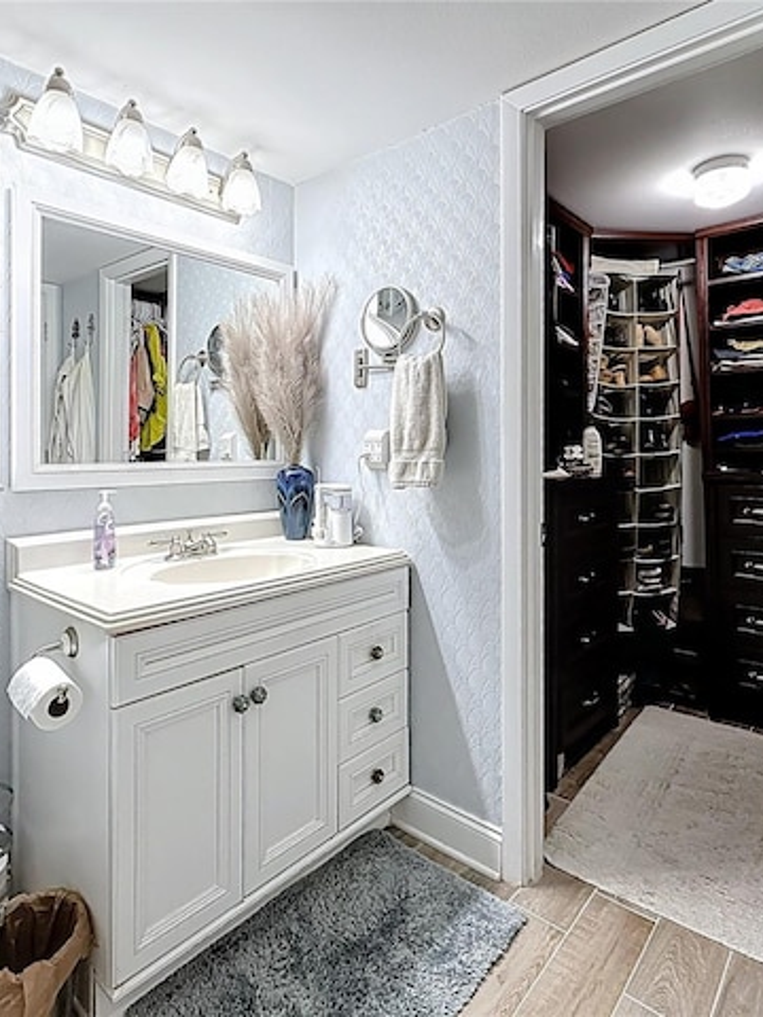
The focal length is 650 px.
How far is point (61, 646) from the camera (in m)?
1.417
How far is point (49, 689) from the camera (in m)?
1.310
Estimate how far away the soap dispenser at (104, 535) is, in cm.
177.7
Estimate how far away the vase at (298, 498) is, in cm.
225.2
